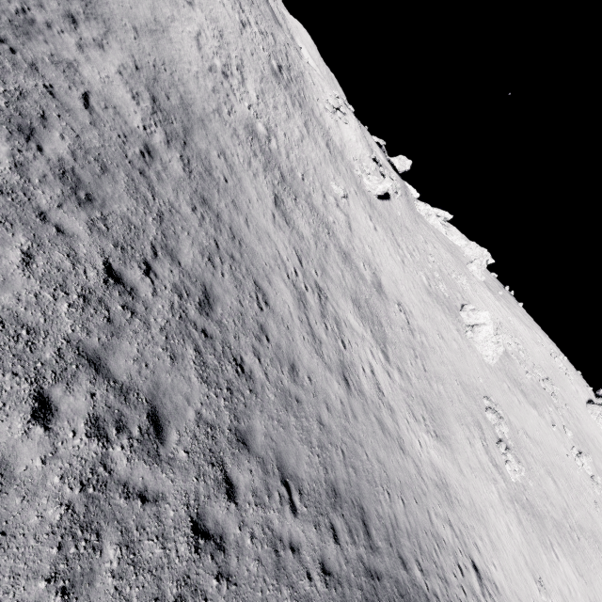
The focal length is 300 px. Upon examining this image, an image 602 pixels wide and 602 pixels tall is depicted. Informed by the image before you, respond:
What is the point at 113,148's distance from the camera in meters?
9.30

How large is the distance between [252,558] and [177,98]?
17548 millimetres

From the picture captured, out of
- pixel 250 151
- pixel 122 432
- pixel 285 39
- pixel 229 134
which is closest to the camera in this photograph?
pixel 122 432

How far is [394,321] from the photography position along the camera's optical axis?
23.0 meters

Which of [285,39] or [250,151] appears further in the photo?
[285,39]

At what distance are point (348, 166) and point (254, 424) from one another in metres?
32.8

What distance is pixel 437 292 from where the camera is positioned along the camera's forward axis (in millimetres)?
34375

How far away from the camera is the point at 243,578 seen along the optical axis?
606 cm

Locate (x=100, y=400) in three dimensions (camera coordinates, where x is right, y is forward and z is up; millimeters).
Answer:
(-3748, 5617, -1852)

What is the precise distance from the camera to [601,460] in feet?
120

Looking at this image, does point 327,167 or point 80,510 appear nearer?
point 80,510

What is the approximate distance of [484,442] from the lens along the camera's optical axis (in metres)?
22.9

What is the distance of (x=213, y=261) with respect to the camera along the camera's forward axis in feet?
34.8

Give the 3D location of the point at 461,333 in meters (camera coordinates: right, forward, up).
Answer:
(16.95, 31.81, -3.43)

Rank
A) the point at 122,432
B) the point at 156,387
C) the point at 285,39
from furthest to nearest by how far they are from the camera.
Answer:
the point at 285,39 > the point at 156,387 > the point at 122,432

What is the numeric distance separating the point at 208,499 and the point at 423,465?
13753 millimetres

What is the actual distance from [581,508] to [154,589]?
39192mm

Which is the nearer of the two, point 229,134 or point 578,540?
point 229,134

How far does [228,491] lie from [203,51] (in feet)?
76.5

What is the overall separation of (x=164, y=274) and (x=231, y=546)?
6.69m

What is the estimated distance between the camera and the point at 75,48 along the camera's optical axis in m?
10.0

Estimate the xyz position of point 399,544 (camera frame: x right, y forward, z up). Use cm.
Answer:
(367, 1123, -907)

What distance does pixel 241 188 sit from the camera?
50.5 ft
